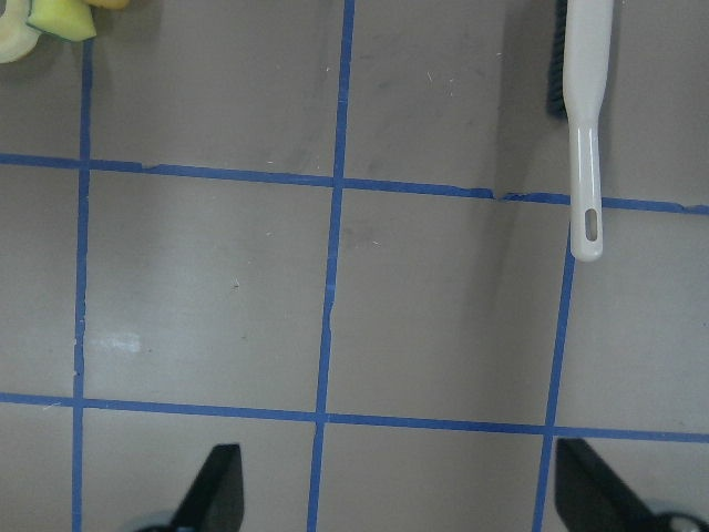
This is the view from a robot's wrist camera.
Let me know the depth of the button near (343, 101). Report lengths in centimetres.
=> Not in this picture.
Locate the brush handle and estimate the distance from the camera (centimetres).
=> (587, 133), 44.6 cm
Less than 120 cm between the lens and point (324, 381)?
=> Yes.
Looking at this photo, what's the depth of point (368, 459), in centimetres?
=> About 53.5 cm.
